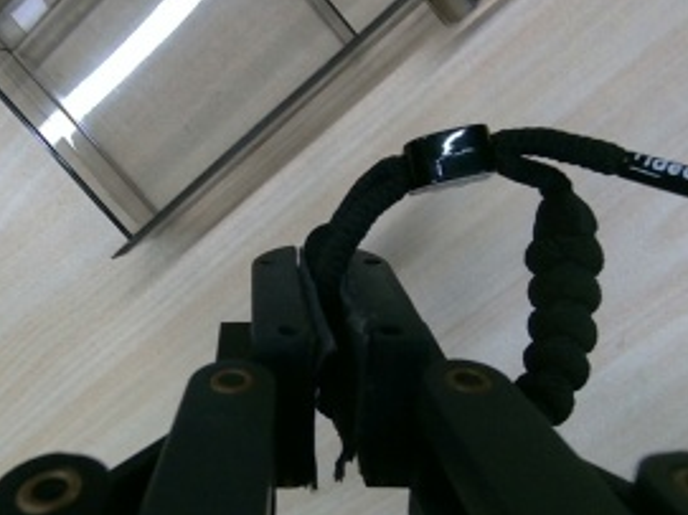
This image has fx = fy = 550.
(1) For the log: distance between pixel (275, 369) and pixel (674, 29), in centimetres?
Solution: 14.3 cm
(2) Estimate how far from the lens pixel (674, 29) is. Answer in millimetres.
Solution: 154 mm
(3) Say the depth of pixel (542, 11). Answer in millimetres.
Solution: 152 mm
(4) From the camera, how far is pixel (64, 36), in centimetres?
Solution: 14.7 cm
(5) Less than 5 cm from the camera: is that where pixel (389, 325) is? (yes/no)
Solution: No
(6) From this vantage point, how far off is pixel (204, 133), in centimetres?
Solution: 15.3 cm
